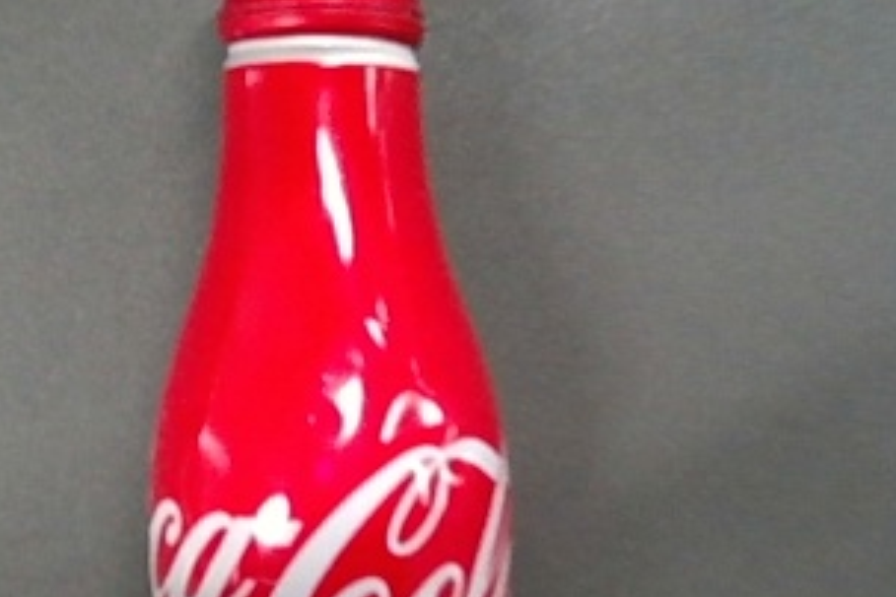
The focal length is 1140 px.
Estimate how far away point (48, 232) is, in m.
0.186
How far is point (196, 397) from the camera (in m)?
0.149
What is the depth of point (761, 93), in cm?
18.5
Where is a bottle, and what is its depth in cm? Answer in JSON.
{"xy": [329, 524], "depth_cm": 13.8}
